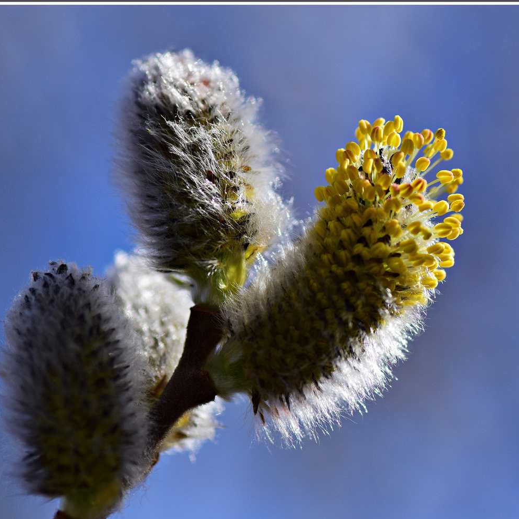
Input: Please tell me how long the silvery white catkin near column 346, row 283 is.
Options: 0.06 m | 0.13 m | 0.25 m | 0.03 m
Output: 0.03 m
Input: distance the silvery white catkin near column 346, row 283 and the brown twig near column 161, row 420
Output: 0.02 m
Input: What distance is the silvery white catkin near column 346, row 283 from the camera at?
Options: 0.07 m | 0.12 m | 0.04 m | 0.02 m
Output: 0.07 m
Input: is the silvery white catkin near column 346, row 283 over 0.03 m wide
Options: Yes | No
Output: No
